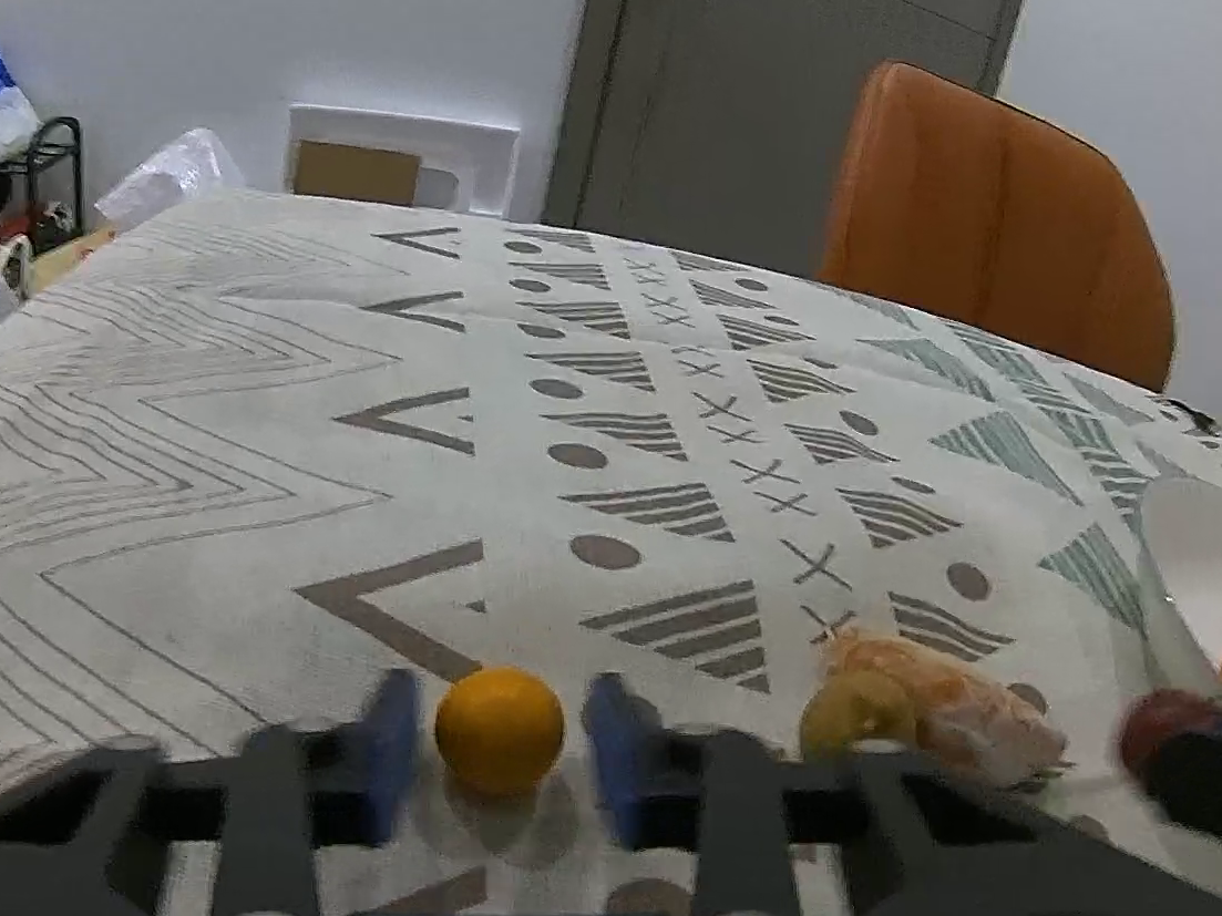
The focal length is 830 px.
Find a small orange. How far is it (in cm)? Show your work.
Location: (500, 729)
Endpoints: (436, 744), (565, 724)
Span in pixels = sqrt((565 - 436)^2 + (744 - 724)^2) = 131 px
Actual span ≈ 2.5 cm
Distance = focal length * actual span / span in pixels = 830 * 2.5 / 131 = 15.8 cm
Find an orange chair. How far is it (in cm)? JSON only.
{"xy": [993, 222], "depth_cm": 68.0}
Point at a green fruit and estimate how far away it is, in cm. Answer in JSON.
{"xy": [848, 718], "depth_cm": 16.2}
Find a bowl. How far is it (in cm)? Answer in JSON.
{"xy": [1203, 533], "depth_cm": 25.1}
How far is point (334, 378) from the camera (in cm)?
27.1
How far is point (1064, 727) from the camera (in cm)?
19.3
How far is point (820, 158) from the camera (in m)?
1.51
